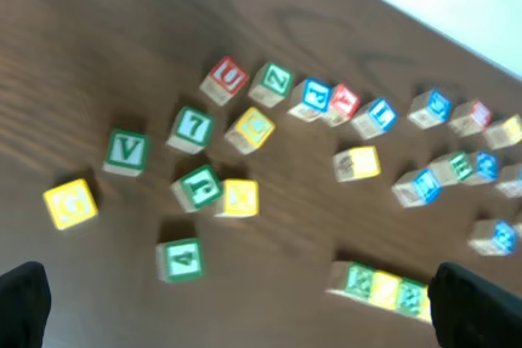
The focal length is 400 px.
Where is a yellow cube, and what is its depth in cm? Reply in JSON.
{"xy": [69, 201], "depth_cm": 29.7}
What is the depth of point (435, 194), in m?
0.429
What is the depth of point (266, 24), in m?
0.438
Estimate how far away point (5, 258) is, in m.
0.300
